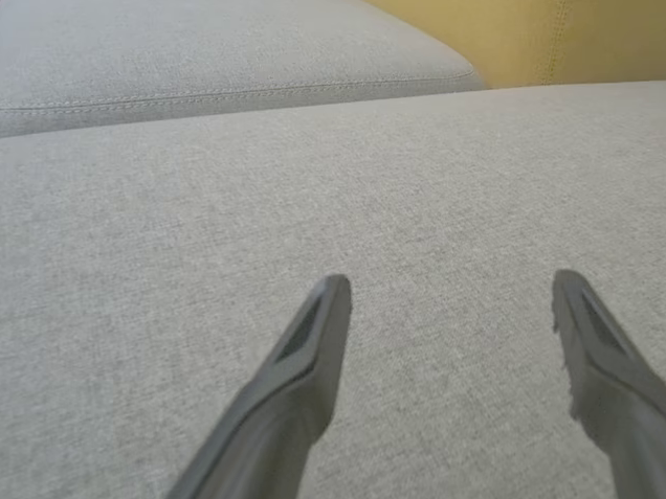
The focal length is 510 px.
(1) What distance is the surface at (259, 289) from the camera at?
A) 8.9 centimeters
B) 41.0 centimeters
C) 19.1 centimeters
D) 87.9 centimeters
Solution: C)
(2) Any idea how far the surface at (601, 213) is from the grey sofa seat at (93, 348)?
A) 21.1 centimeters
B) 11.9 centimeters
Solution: A)
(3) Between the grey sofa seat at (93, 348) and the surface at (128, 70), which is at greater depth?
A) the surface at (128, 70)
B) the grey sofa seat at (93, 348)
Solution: A)
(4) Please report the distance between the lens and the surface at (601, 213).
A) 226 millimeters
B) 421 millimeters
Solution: A)
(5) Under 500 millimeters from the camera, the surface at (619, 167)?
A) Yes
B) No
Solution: A)
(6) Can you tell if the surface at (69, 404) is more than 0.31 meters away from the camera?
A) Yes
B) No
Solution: B)
